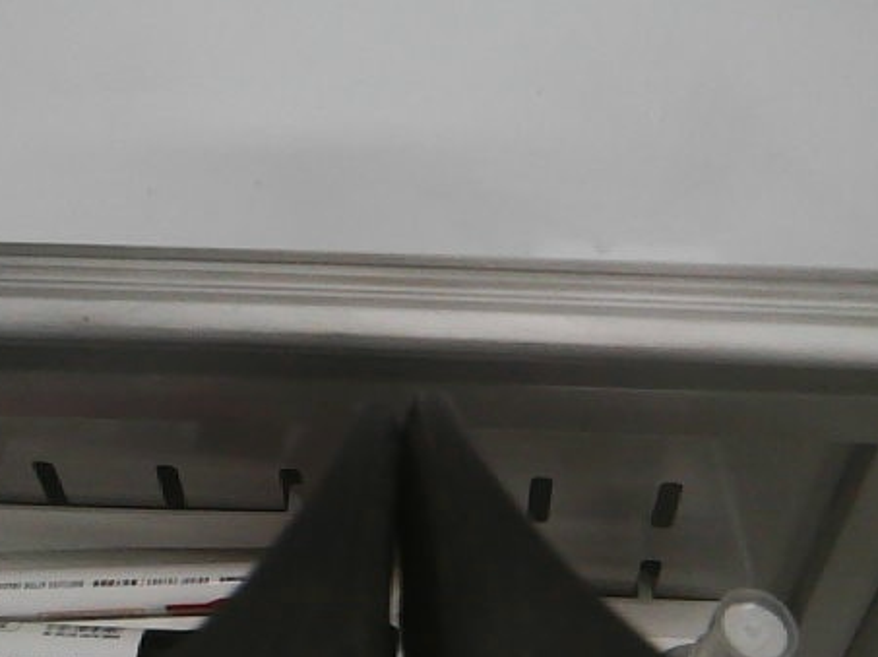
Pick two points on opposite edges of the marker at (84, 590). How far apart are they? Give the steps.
True span ≈ 1.5 cm
Edge pixels: (83, 566), (86, 616)
Span in the image = √((86 - 83)² + (616 - 566)²) = 50 px
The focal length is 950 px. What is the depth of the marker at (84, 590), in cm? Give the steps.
Depth = focal length · true span / span in the image = 950 · 1.5 / 50 = 28.5 cm
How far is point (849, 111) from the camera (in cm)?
18.6
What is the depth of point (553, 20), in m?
0.193
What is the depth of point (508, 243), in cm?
18.7
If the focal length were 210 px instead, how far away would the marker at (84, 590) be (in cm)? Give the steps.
Depth = focal length · true span / span in the image = 210 · 1.5 / 50 = 6.3 cm
